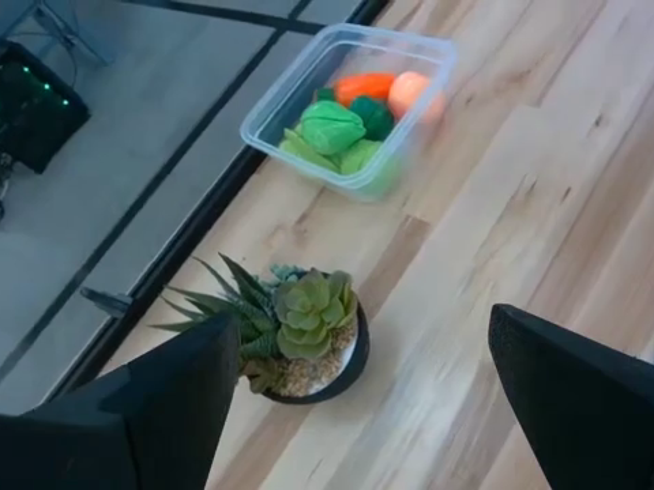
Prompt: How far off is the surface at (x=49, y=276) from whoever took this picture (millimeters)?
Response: 1994

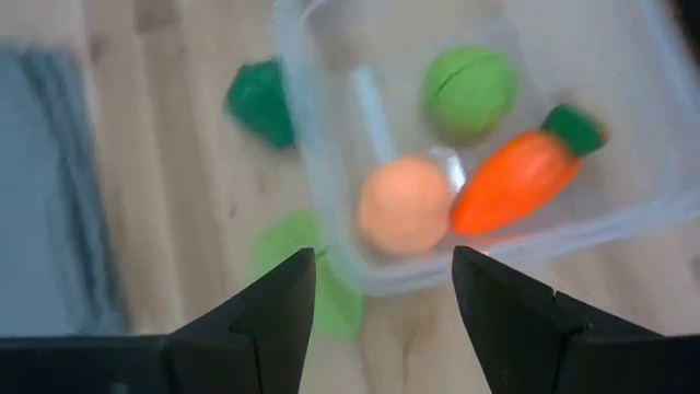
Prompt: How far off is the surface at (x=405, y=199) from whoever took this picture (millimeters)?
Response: 180

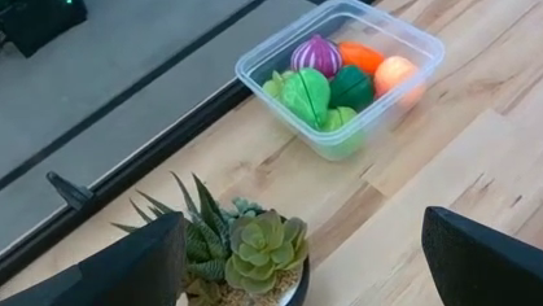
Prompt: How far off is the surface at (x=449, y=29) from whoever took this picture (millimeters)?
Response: 528

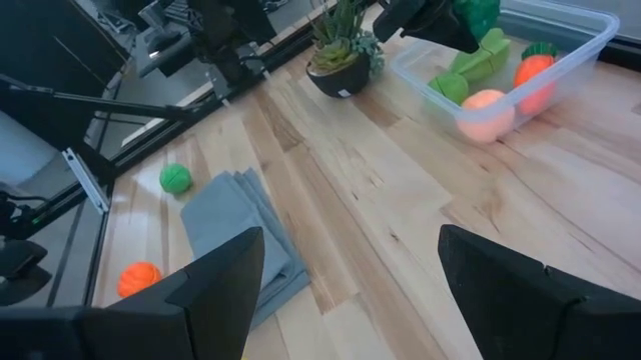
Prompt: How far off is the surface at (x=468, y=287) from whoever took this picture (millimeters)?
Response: 88

